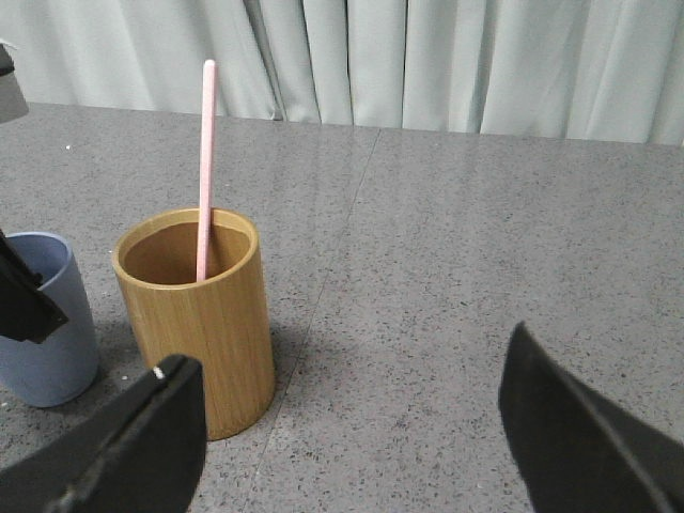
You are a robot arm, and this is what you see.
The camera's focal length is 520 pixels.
What's the horizontal offset of the bamboo holder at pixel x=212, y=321 from the tool tip in this view?
Options: right 7.4 cm | left 7.4 cm
Answer:
left 7.4 cm
Estimate the distance from the camera to the bamboo holder.
Options: 29.0 cm | 49.5 cm
Answer:
29.0 cm
